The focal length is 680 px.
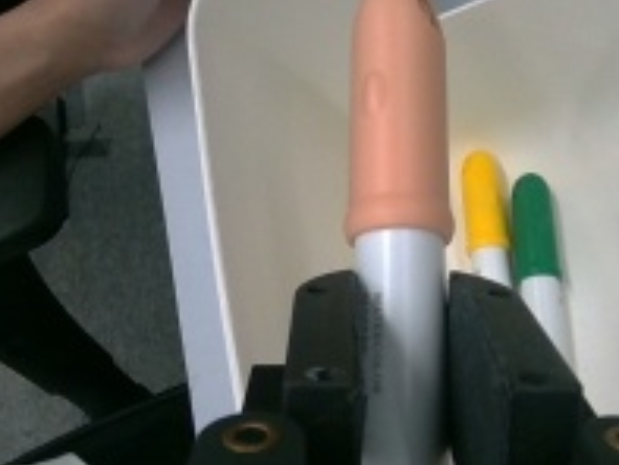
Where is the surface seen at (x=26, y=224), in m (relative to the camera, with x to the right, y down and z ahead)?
(-0.140, -0.003, 0.344)

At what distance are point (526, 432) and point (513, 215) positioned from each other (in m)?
0.207

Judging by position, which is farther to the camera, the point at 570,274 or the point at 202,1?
the point at 570,274

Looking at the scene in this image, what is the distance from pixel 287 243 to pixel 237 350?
0.057 meters

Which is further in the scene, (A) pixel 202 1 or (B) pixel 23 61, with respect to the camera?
(B) pixel 23 61

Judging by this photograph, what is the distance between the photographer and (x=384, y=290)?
97 millimetres

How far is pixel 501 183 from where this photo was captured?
10.91 inches

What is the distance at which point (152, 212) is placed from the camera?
4.133 feet

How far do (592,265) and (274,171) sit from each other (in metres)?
0.134

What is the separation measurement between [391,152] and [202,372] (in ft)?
0.728

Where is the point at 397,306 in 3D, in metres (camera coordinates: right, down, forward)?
(0.013, 0.011, 0.096)

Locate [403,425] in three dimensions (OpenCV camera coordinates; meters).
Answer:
(0.013, 0.026, 0.089)

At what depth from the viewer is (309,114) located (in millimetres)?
240

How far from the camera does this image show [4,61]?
1.120 ft

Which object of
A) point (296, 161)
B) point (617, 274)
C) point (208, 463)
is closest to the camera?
point (208, 463)

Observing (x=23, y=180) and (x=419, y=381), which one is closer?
(x=419, y=381)

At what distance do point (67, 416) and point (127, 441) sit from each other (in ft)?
2.545

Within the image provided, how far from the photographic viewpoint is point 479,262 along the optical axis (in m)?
0.263

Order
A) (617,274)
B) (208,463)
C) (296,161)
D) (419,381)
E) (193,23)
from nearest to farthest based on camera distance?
(208,463)
(419,381)
(193,23)
(296,161)
(617,274)

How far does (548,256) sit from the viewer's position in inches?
9.94

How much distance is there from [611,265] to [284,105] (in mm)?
137

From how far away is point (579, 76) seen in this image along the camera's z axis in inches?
10.47

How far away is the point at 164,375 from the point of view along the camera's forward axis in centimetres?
110.5
